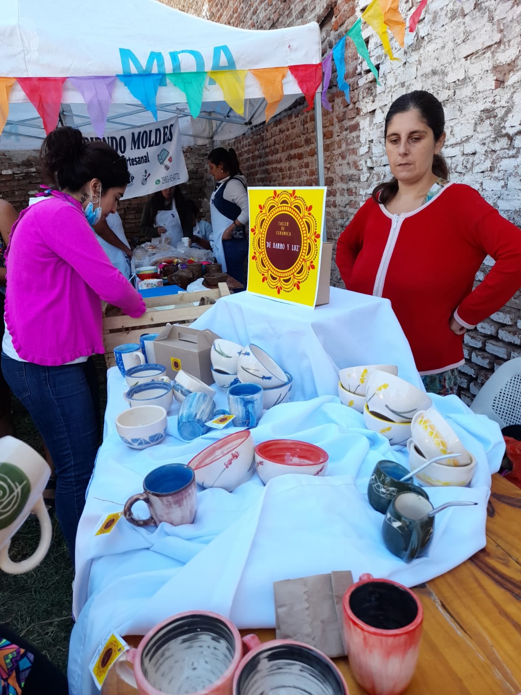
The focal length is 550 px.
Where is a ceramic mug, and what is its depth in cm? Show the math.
Location: (408, 526)
Edges: (405, 561), (411, 492)
Size in pixels = √((411 - 405)² + (561 - 492)²) = 69 px
Real size ≈ 10.0 cm
Distance from the camera = focal length × real size / size in pixels = 550 × 10.0 / 69 = 79.7 cm
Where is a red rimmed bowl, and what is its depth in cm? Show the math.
Location: (289, 458)
Edges: (255, 458), (328, 458)
Size in pixels = 328 - 255 = 73 px
Real size ≈ 13.0 cm
Distance from the camera = focal length × real size / size in pixels = 550 × 13.0 / 73 = 97.9 cm
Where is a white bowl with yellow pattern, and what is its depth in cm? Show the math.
Location: (440, 471)
Edges: (409, 461), (472, 479)
Size in pixels = √((472 - 409)² + (479 - 461)²) = 66 px
Real size ≈ 10.8 cm
Distance from the camera = focal length × real size / size in pixels = 550 × 10.8 / 66 = 90.0 cm
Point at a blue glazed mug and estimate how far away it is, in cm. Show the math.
Location: (245, 405)
Edges: (244, 384), (247, 429)
Size in pixels = √((247 - 244)² + (429 - 384)²) = 45 px
Real size ≈ 9.3 cm
Distance from the camera = focal length × real size / size in pixels = 550 × 9.3 / 45 = 113.7 cm
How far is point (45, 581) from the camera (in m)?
1.689
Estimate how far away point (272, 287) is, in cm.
144.9
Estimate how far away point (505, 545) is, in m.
0.855
